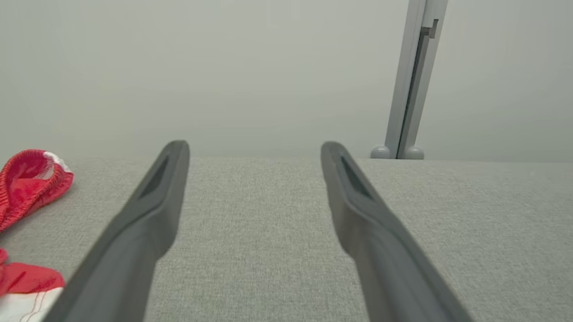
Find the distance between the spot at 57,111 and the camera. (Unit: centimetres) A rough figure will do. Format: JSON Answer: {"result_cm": 69}
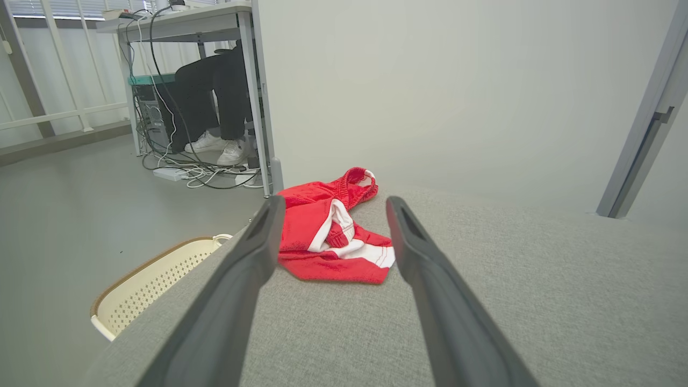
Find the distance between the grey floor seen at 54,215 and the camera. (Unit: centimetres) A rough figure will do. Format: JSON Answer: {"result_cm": 116}
